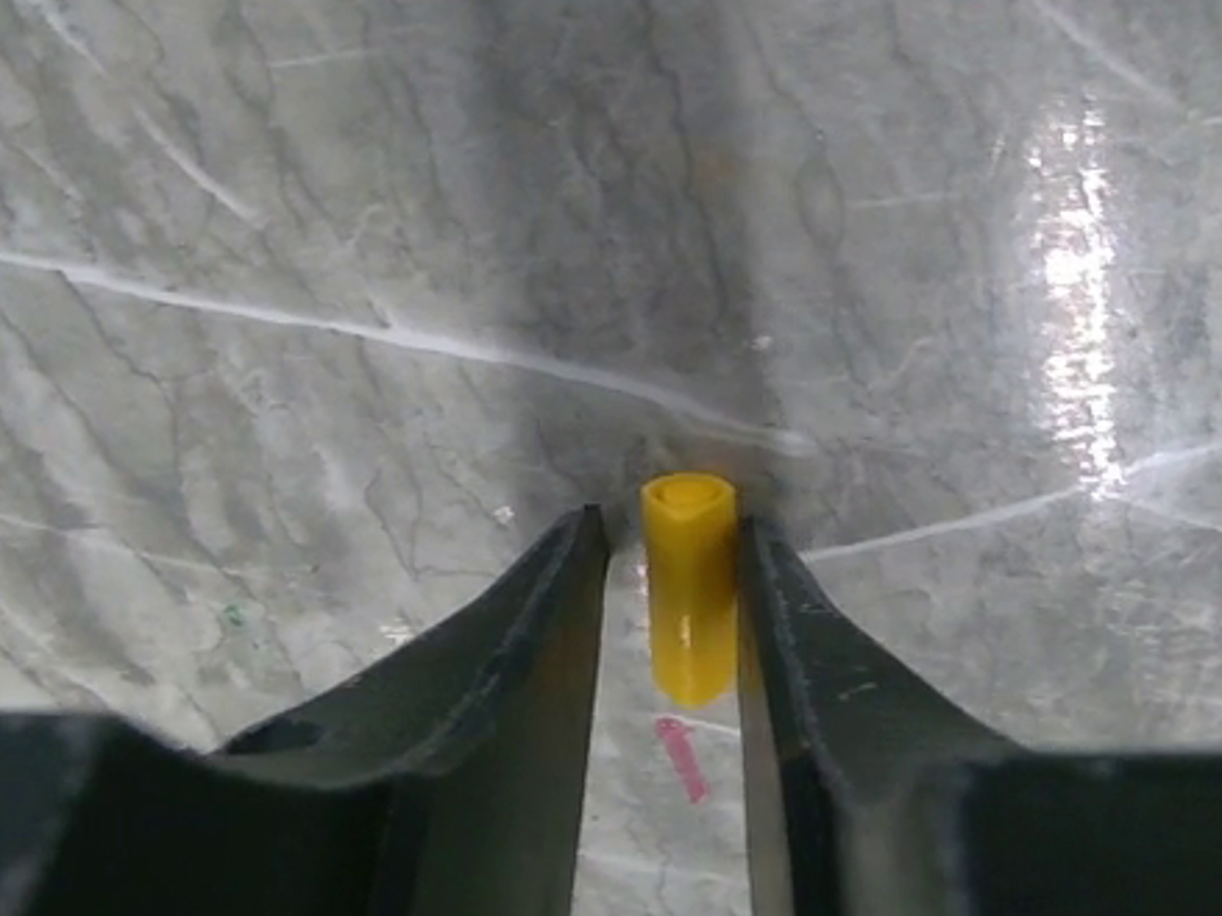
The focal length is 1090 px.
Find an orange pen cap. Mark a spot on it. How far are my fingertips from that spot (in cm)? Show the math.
Where the fingertips would meet: pixel (671, 540), depth ≈ 14.9 cm
Orange pen cap: pixel (686, 586), depth ≈ 14.4 cm
Ahead = object depth - fingertip depth = 14.4 - 14.9 = -0.5 cm
Right of the fingertips ≈ 0.2 cm
Down from the fingertips ≈ 0.5 cm
Distance = sqrt(ahead^2 + right^2 + down^2) = sqrt((-0.5)^2 + 0.2^2 + 0.5^2) = 0.7 cm
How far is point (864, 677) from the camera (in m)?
0.09
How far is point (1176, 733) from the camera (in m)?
0.16
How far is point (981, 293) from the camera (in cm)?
13.8
